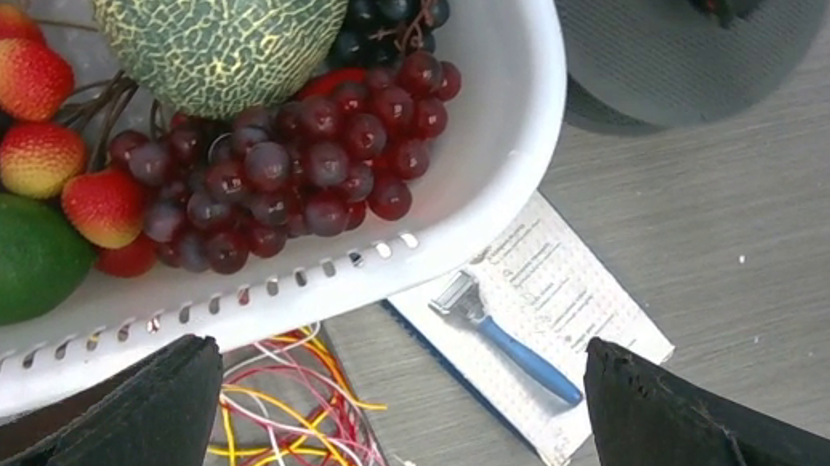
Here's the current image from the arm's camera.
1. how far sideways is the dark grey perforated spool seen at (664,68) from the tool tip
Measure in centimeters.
right 15.3 cm
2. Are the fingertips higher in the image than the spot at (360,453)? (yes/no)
yes
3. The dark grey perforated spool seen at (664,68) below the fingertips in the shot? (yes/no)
no
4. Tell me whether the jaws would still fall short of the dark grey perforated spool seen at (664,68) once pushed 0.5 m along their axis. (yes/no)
no
